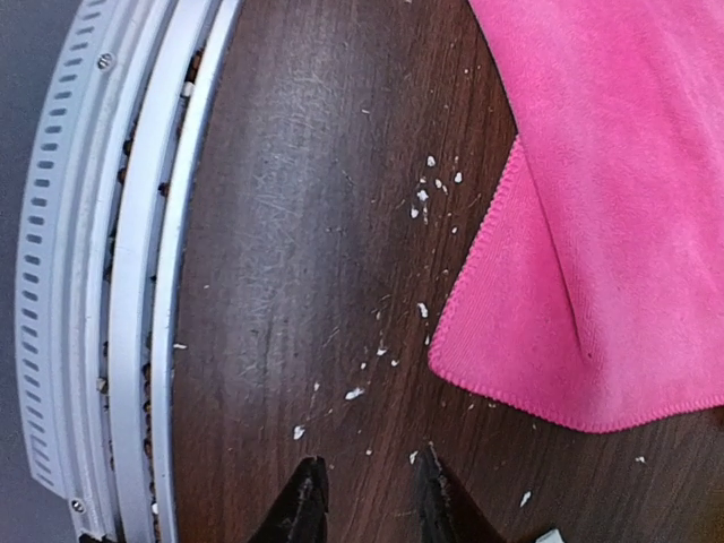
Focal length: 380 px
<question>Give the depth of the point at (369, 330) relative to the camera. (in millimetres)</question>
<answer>158</answer>
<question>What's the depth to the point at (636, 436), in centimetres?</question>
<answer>15.1</answer>
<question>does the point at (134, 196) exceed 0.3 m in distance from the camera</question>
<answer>nope</answer>
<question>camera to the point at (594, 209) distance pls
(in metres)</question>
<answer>0.149</answer>
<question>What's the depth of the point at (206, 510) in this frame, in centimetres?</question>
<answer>16.7</answer>
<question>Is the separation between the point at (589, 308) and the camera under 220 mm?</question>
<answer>yep</answer>
